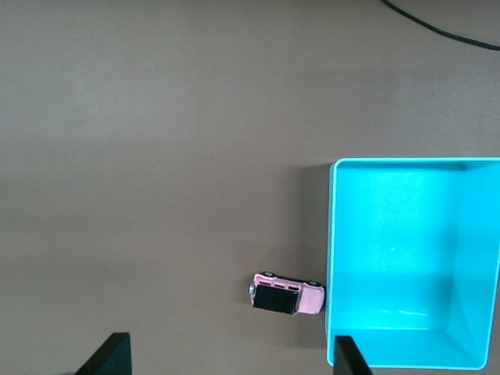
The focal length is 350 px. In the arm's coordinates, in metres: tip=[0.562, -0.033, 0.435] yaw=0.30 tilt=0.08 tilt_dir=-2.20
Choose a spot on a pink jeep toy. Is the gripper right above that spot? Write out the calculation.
Pink jeep toy: at (272, 292)
Spot straight below the gripper: (266, 211)
Offset right in the image ≈ 0.011 m
Offset up in the image ≈ -0.121 m
Image right, in the arm's axes = (cos(yaw), sin(yaw)) = (cos(0.30), sin(0.30)) = (0.955, 0.296)
Image up, in the arm's axes = (-sin(yaw), cos(yaw)) = (-0.296, 0.955)
Move = offset right × image right + offset up × image up = 0.011 × (0.955, 0.296) + (-0.121) × (-0.296, 0.955) = (0.046, -0.112) m
New position = tip + move = (0.562, -0.033) + (0.046, -0.112) = (0.608, -0.145) m
Length of the move = √(0.046² + (-0.112)²) = 0.121 m
Lined up (within 0.02 m)? 0.121 ≥ 0.02, so no
